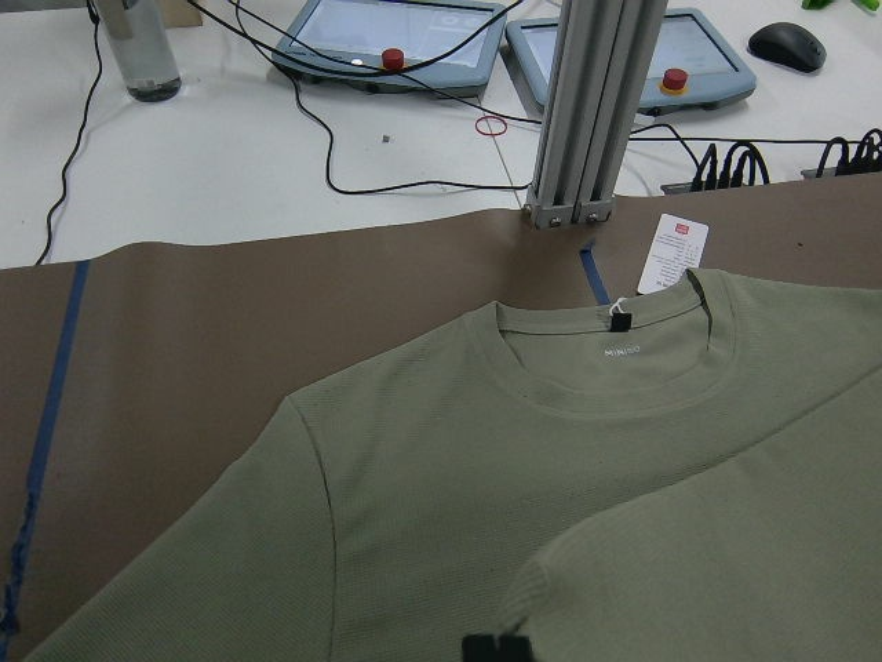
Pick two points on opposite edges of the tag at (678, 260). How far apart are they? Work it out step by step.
True span ≈ 3.9 cm
Edges: (649, 251), (696, 267)
Apparent span = √((696 - 649)² + (267 - 251)²) = 50 px
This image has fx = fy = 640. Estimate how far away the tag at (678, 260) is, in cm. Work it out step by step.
Depth = focal length · true span / apparent span = 640 · 3.9 / 50 = 49.9 cm
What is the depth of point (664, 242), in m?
0.534
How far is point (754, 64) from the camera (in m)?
0.929
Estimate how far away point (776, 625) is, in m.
0.343
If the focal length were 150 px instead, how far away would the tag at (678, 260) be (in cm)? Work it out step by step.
Depth = focal length · true span / apparent span = 150 · 3.9 / 50 = 11.7 cm
